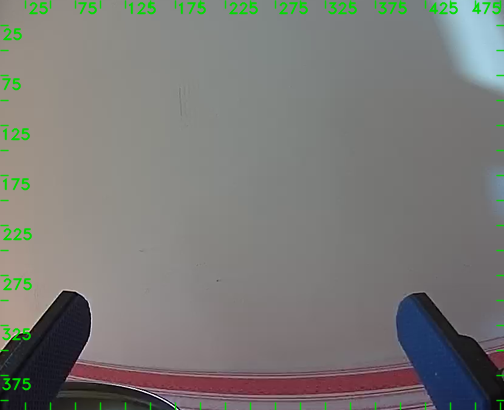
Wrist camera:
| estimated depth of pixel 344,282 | 48.0 centimetres |
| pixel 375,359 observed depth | 46.4 centimetres |
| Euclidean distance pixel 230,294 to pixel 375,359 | 22.3 centimetres |
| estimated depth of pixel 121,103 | 56.9 centimetres |
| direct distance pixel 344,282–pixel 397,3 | 41.2 centimetres |
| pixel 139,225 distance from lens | 55.2 centimetres |
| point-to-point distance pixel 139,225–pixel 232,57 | 29.0 centimetres |
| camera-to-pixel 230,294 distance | 51.6 centimetres |
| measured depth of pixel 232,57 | 52.8 centimetres |
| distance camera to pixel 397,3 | 47.2 centimetres |
